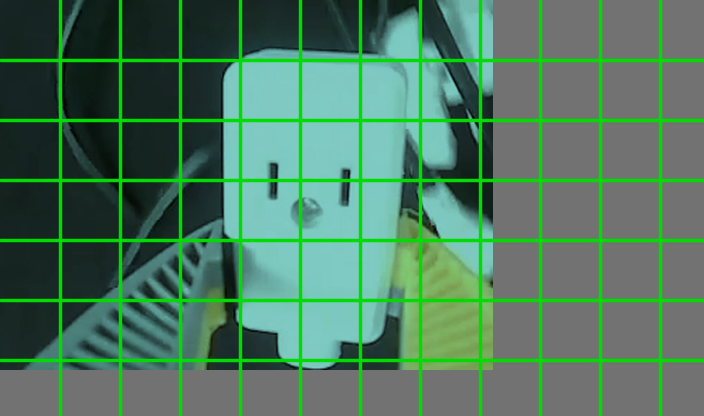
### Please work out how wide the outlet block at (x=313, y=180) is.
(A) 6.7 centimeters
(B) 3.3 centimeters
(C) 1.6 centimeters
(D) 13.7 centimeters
B

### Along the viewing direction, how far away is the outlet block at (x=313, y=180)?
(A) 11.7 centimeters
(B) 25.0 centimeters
A

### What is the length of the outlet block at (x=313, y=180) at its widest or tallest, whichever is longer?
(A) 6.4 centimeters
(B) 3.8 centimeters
A

